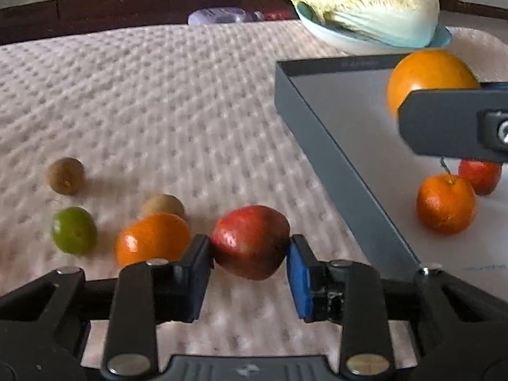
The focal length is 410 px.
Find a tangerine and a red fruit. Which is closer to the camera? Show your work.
Tangerine: pixel (162, 234), depth ≈ 18.8 cm
Red fruit: pixel (251, 239), depth ≈ 13.8 cm
Compare the depths: 13.8 < 18.8
Answer: red fruit
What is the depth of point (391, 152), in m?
0.299
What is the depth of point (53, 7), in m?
1.534
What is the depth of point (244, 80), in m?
0.385
